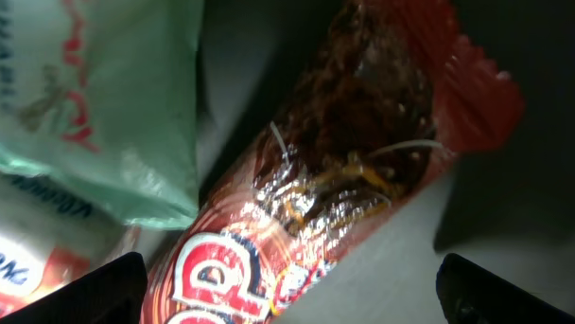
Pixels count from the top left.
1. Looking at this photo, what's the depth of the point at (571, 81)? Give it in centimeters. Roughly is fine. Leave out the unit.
7
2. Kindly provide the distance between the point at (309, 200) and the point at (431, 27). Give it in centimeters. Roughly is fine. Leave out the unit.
5
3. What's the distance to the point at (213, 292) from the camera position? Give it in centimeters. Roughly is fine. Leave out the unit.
9
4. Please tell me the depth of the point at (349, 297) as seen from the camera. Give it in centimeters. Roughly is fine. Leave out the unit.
11
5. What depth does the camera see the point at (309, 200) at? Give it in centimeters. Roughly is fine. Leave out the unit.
8
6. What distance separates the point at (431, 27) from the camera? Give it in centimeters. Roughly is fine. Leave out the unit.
7
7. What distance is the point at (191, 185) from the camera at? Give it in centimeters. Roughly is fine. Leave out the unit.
7
